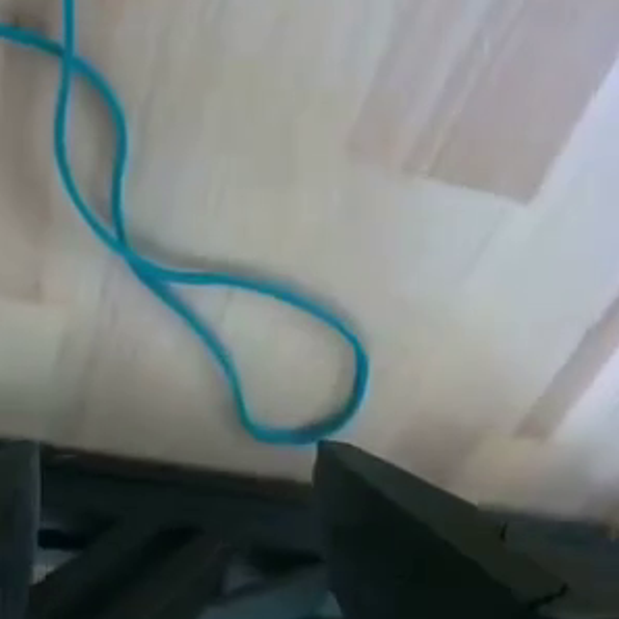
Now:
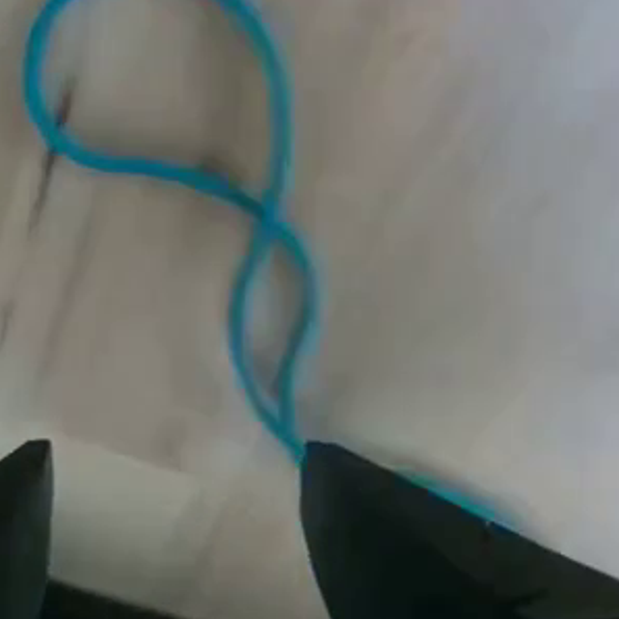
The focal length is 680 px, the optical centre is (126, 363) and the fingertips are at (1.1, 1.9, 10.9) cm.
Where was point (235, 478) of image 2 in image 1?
[96, 298]
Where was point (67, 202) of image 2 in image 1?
out of view
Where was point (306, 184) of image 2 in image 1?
[94, 22]
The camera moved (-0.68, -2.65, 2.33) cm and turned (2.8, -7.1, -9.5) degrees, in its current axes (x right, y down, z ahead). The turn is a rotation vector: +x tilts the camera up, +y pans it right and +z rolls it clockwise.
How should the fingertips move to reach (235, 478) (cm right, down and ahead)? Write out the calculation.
In image 1: (96, 298)
Lens distortion: small
Without the rotation = (96, 298) rotated by (-2.8, 7.1, 9.5) degrees = (188, 334)
Disparity in y = 334 − 478 = -144 px
Pixels from centre = 334 − 363 = -29 px
Depth = (focal length × move down − pixels from centre × move ahead) ÷ disparity = (680 × (-2.65) − (-29) × 2.33) ÷ (-144) = (-1802 − (-67.57)) ÷ (-144) = -1734.43 ÷ (-144) = 12.0 cm
Right of the camera = (x − centre x) × depth ÷ focal length = (235 − 126) × 12.0 ÷ 680 = 1.9 cm
Down from the camera = (y − centre y) × depth ÷ focal length = (478 − 363) × 12.0 ÷ 680 = 2.0 cm
Offset = (right, down, depth) − fingertips = (1.9, 2.0, 12.0) − (1.1, 1.9, 10.9) = (0.8, 0.1, 1.1) cm
If I closed now, would that point be between the fingertips? maybe
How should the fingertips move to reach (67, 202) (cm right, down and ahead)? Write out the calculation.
In image 1: out of view, so can't triangulate
Depth by eye ≈ 10.0 cm
Right of the camera = (x − centre x) × depth ÷ focal length = (67 − 126) × 10.0 ÷ 680 = -0.9 cm
Down from the camera = (y − centre y) × depth ÷ focal length = (202 − 363) × 10.0 ÷ 680 = -2.4 cm
Offset = (right, down, depth) − fingertips = (-0.9, -2.4, 10.0) − (1.1, 1.9, 10.9) = (-2.0, -4.3, -0.9) cm
If I closed now, would that point be between the fingertips? no
